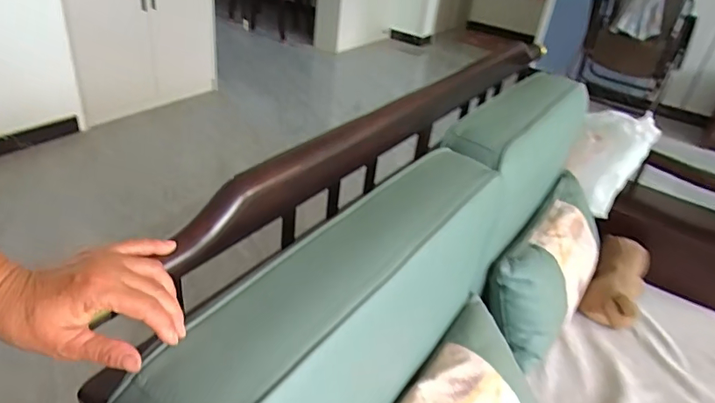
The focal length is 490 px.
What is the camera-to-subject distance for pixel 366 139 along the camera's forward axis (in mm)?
683

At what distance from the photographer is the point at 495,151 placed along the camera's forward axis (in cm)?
88.4

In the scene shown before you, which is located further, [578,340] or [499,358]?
[578,340]

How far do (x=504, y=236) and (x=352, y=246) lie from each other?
1.863ft

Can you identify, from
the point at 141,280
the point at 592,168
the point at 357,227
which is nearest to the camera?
the point at 141,280

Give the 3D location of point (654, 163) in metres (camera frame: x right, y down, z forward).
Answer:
(0.962, -0.123, 1.581)

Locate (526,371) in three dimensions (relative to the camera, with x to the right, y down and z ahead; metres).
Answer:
(0.362, 0.364, 1.050)

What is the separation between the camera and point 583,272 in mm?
1178

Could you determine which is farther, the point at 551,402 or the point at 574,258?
the point at 574,258

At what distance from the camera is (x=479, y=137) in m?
0.90

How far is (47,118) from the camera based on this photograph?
7.308 feet

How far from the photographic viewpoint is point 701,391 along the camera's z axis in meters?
1.10

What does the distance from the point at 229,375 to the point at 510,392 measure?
1.863ft

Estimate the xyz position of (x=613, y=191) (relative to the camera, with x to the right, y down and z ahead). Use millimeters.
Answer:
(705, -28, 1345)

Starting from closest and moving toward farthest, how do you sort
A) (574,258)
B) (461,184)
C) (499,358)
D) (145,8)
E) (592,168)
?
(461,184), (499,358), (574,258), (592,168), (145,8)

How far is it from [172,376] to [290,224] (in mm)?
235

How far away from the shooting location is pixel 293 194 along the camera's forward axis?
1.895 feet

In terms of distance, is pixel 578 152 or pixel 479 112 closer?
pixel 479 112

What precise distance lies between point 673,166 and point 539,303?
0.93m

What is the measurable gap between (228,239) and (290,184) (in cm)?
9.8

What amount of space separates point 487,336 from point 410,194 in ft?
1.18

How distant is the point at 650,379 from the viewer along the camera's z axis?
110.7 cm

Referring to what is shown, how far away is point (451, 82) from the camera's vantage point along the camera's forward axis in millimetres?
875
